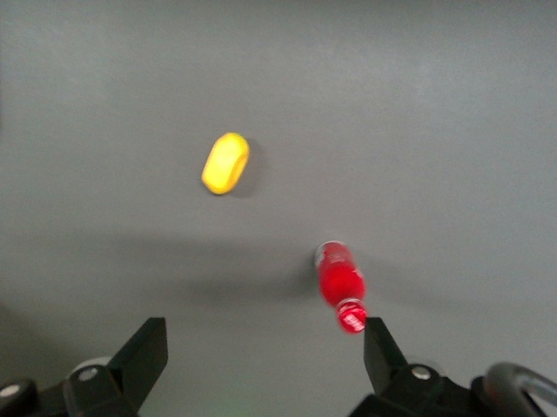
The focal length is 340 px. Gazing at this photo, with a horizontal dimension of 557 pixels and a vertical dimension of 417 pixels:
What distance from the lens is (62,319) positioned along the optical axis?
50.8 cm

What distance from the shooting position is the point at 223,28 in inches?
17.17

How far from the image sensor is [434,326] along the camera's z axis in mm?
506

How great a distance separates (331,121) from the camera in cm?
45.6

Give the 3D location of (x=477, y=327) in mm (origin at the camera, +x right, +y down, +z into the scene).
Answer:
(297, 180, 506)

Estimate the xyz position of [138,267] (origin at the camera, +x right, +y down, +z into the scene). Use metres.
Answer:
(-0.212, 0.086, 0.492)

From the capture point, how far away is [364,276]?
493mm

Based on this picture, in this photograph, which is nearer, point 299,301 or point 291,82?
point 291,82

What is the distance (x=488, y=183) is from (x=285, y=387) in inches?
16.96

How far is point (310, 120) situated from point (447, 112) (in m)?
0.187

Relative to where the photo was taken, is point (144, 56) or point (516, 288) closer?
point (144, 56)

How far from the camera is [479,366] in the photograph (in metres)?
0.518

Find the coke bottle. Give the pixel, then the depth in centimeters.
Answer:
(339, 281), 35.0 centimeters

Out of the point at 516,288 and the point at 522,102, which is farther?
the point at 516,288

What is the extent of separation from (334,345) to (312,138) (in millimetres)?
313

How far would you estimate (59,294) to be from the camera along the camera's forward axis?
1.642 feet

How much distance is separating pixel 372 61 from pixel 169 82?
0.273 meters

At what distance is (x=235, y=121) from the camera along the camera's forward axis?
1.496 ft
